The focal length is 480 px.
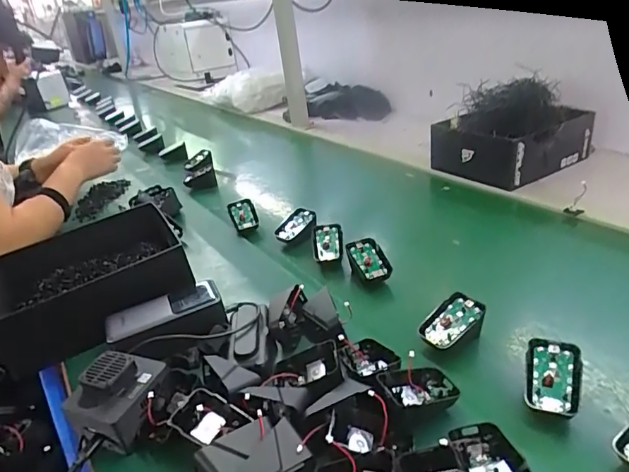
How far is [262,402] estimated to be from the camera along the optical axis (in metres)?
0.436

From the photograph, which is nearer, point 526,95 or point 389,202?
point 526,95

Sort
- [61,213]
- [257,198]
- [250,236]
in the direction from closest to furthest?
[250,236] < [61,213] < [257,198]

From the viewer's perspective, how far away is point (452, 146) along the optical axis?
0.928 m

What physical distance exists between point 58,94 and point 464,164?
2.021 m

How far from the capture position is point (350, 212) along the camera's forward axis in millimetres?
1442

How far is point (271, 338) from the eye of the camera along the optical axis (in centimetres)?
54.0

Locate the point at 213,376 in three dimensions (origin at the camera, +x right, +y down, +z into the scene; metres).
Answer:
(-0.102, 0.142, 0.488)

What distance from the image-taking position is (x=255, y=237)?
31.98 inches

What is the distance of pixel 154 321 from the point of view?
0.541 meters

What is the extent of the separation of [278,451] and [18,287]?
0.506 m

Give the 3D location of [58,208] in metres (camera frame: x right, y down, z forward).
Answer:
(-0.477, -0.051, 0.896)

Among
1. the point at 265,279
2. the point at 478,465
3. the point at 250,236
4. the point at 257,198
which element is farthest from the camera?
the point at 257,198

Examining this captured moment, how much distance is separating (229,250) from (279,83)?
1.162 m

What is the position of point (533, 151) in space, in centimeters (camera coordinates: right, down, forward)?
(37.8, -14.6, 83.2)

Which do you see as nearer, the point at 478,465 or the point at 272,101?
the point at 478,465

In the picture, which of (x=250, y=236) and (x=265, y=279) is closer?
(x=265, y=279)

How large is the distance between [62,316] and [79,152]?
20.80 inches

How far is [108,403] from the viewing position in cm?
44.3

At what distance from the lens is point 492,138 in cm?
85.4

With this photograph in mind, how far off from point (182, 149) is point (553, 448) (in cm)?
109.3

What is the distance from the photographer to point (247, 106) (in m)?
1.783

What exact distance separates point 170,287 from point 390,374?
0.295 m
